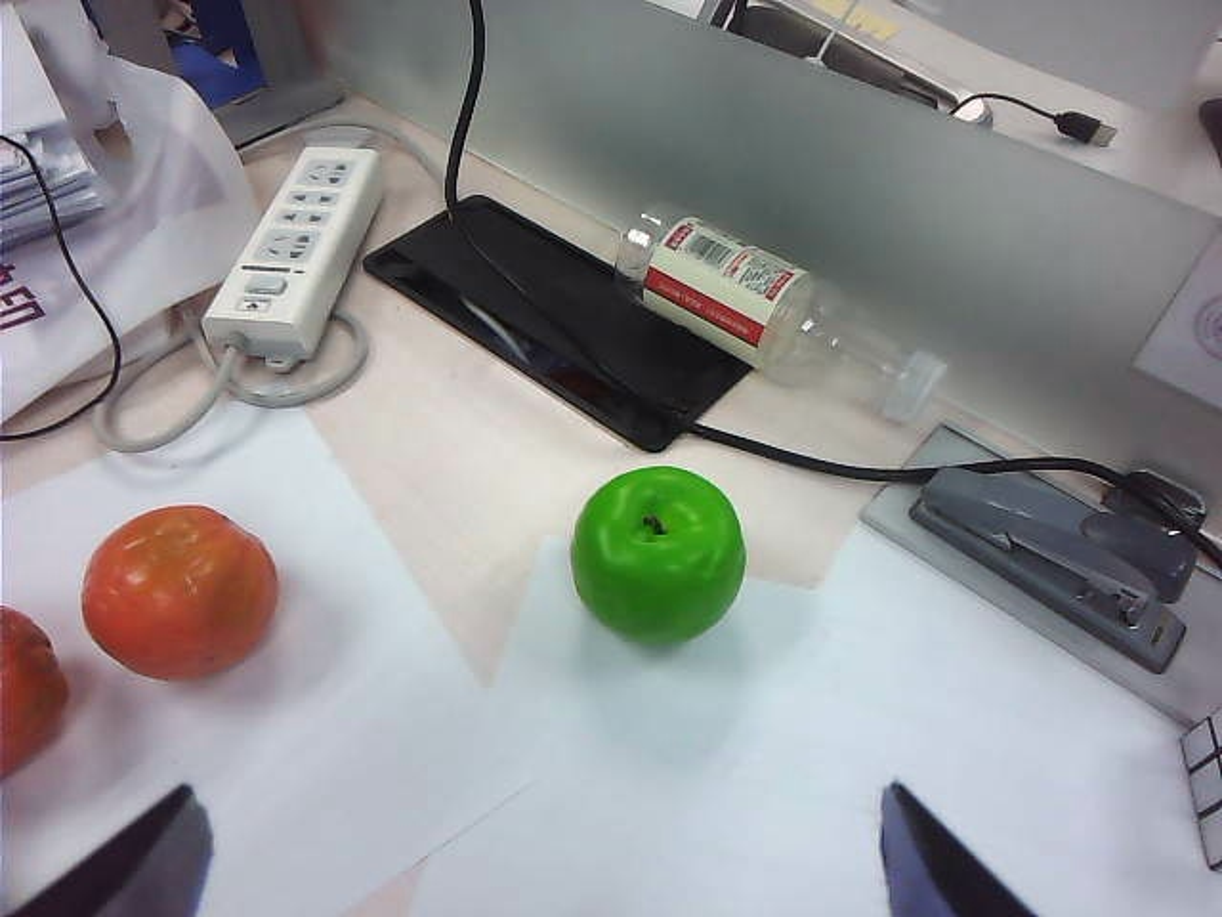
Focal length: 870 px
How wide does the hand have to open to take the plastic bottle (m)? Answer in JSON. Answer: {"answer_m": 0.061}
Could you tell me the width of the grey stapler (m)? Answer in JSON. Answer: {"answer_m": 0.052}
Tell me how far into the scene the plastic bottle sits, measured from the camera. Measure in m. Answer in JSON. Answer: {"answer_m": 0.498}
